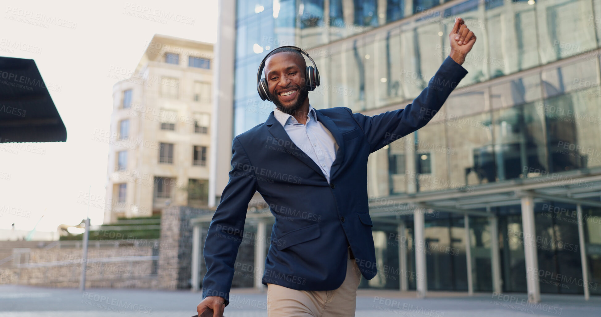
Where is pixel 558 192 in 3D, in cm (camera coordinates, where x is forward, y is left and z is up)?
(1327, -647, -85)

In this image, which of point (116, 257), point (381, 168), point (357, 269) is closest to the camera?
point (357, 269)

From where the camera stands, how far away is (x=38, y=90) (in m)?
3.35

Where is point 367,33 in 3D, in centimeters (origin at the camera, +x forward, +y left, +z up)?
(1975, -249, 468)

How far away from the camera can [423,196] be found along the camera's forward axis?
14.6m

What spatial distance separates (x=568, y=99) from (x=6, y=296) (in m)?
18.4

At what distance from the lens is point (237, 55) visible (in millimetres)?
25625

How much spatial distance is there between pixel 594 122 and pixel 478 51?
14.3ft

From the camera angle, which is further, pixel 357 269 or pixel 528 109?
pixel 528 109

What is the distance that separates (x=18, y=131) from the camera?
3613mm

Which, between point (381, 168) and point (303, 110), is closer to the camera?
point (303, 110)

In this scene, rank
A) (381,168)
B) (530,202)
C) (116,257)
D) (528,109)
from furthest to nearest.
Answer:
(116,257) → (381,168) → (528,109) → (530,202)

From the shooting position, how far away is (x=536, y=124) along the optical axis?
1478cm

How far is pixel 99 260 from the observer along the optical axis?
23859mm

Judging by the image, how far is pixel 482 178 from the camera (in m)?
15.8

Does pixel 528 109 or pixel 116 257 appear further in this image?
pixel 116 257

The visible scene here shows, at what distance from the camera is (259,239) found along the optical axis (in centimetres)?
1903

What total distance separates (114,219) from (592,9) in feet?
155

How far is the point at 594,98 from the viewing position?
13.7 meters

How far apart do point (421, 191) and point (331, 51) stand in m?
7.27

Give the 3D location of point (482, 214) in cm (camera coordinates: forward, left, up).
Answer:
(1686, -579, -180)

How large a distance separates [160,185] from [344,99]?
1316 inches

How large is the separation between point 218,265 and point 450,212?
55.1ft
